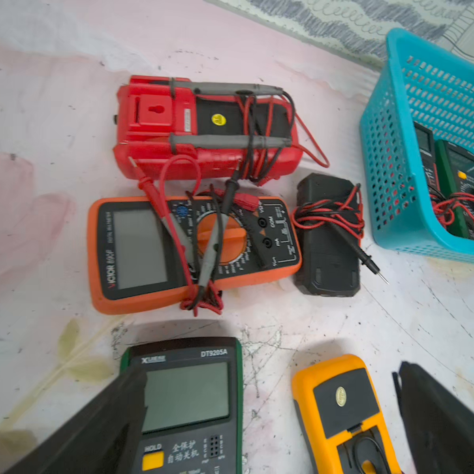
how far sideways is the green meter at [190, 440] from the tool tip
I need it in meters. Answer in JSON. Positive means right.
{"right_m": -0.057}
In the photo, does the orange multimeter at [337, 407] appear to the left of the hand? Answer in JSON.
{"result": false}
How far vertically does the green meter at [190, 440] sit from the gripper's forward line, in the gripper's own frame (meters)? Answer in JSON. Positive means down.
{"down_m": 0.115}
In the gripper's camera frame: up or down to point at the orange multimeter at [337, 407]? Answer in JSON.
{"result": "down"}
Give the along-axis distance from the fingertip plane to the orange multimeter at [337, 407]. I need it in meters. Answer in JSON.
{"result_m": 0.070}
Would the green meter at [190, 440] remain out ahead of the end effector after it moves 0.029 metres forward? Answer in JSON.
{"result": true}
